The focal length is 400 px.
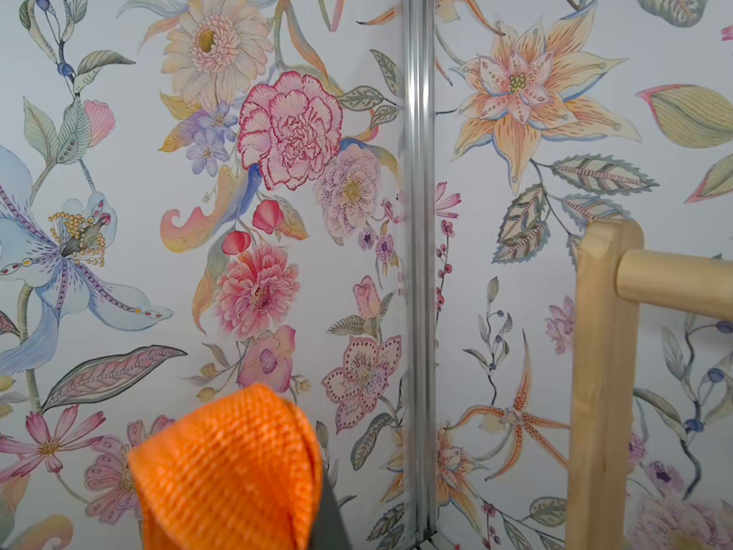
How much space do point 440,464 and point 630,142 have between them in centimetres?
56.4

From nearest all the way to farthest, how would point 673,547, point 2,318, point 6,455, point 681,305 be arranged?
point 681,305 < point 2,318 < point 6,455 < point 673,547

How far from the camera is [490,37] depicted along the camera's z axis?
1.826 ft

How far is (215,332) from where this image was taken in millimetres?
508

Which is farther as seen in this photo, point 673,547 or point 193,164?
point 673,547

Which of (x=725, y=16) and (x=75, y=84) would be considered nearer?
(x=75, y=84)

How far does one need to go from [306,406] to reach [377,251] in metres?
0.253

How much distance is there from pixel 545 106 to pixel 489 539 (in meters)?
0.627

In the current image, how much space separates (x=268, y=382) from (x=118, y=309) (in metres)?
0.232

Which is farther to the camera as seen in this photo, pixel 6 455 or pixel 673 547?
pixel 673 547

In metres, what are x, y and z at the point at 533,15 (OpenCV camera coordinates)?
(0.198, -0.296, 0.515)

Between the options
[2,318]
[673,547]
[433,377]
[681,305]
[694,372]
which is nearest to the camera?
[681,305]

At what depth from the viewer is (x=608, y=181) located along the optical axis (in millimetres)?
497

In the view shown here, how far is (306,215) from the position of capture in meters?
0.565

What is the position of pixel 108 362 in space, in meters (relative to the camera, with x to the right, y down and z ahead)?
(-0.306, 0.097, 0.430)

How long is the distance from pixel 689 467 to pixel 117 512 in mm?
649

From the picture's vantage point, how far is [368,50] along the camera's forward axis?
58.5 cm

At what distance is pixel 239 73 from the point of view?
0.469m

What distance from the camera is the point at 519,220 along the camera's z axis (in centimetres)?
58.1

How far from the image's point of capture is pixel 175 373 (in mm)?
483

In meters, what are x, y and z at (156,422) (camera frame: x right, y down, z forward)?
(-0.270, 0.176, 0.479)

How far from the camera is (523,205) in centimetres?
57.2

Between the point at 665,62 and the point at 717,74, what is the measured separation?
0.140 ft
